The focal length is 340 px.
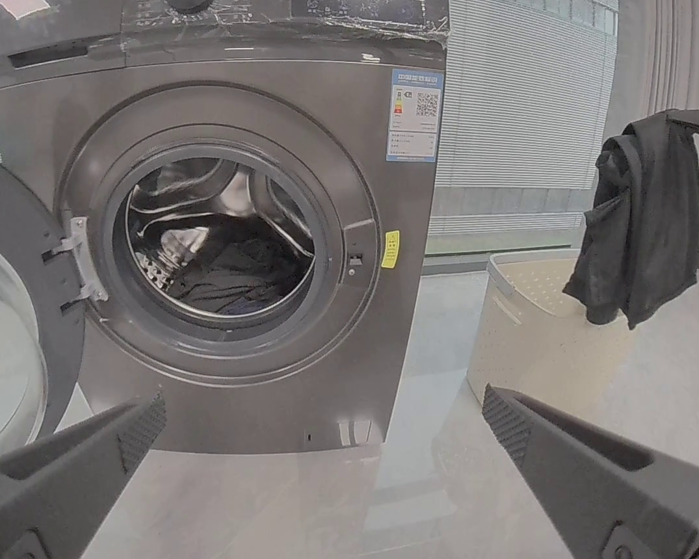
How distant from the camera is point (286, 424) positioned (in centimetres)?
61.4

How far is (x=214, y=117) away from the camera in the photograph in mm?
339

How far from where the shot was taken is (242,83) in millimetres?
318

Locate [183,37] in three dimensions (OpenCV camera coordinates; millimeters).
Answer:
(-174, -253, 274)

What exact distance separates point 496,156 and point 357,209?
107.1 centimetres

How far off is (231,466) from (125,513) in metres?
0.232

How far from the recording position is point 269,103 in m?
0.339

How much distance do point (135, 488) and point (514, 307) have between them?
829 mm

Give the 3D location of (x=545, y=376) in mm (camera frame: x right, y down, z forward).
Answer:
(403, 207, 649)

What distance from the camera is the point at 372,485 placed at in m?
0.637

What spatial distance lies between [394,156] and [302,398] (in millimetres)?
428

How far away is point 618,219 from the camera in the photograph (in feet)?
1.273

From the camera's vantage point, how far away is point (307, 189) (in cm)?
40.2

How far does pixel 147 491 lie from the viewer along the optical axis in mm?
549

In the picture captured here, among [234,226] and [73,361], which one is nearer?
[73,361]

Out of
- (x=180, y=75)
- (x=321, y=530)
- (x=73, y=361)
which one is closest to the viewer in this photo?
(x=180, y=75)

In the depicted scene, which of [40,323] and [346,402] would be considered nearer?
[40,323]

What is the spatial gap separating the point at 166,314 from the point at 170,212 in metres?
0.277

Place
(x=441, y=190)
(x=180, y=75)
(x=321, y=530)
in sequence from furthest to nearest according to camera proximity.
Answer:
(x=441, y=190), (x=321, y=530), (x=180, y=75)

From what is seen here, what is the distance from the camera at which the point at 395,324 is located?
531 millimetres

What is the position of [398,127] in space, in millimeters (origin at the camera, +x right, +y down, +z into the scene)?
(62, -179, 377)

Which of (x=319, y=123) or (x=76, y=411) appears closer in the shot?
(x=319, y=123)

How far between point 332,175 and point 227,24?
0.212 metres
